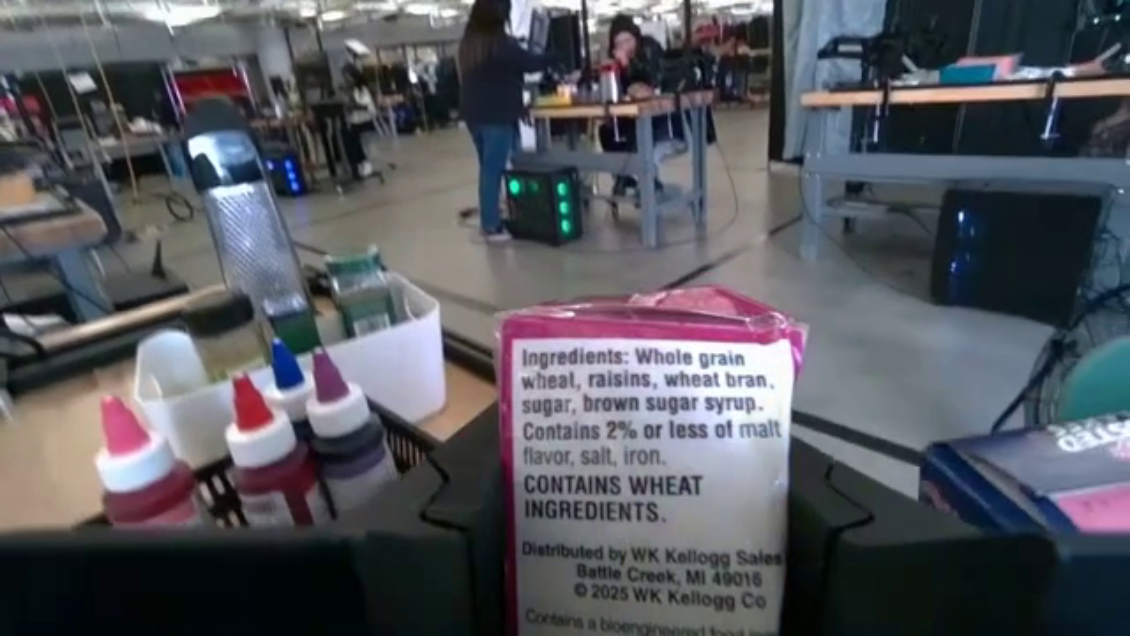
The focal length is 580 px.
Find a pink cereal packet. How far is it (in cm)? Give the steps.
Location: (645, 463)
Endpoints: (498, 461), (788, 461)
Size in pixels = 788 - 498 = 290 px
Actual size ≈ 3.7 cm
Distance from the camera = focal length · actual size / size in pixels = 580 · 3.7 / 290 = 7.4 cm
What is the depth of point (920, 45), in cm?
281.2
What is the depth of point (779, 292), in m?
2.697
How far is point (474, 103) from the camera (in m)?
3.566
